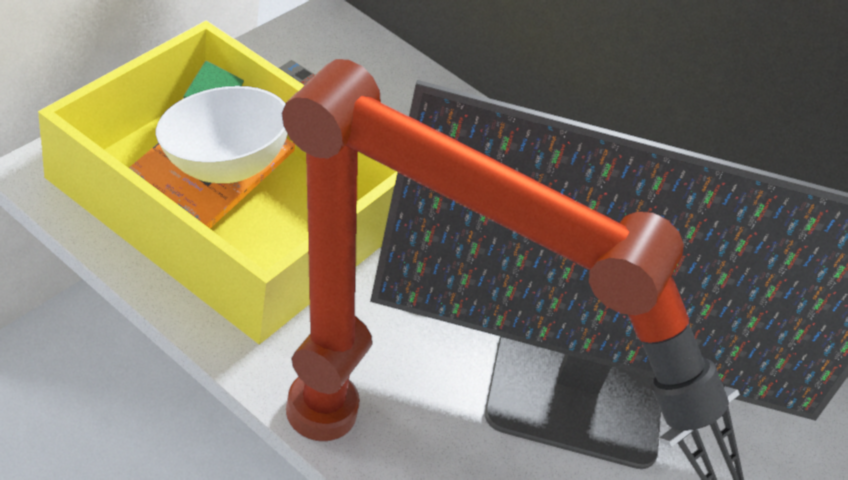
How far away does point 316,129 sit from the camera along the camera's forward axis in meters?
1.066

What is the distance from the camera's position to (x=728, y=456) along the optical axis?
1142 mm

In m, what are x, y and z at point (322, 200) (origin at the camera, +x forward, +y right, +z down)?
(1.138, -0.098, -0.038)

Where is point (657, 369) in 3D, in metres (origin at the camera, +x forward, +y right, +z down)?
(1.096, 0.218, 0.121)

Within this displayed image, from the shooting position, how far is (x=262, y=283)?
138.7 cm

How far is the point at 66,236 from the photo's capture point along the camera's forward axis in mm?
1534

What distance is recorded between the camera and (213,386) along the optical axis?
4.681 ft

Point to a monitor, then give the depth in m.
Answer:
(726, 277), 1.291 m

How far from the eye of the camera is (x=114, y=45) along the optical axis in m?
1.932

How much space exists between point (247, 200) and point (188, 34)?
256mm

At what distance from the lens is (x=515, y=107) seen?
1190mm

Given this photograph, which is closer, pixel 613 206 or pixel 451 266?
pixel 613 206

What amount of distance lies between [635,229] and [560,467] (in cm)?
45.6

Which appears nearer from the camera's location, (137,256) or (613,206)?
(613,206)

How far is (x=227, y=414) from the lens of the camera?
82.73 inches

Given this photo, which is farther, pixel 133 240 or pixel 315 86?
pixel 133 240

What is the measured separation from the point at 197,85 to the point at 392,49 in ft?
1.342

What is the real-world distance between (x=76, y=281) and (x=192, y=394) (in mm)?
340
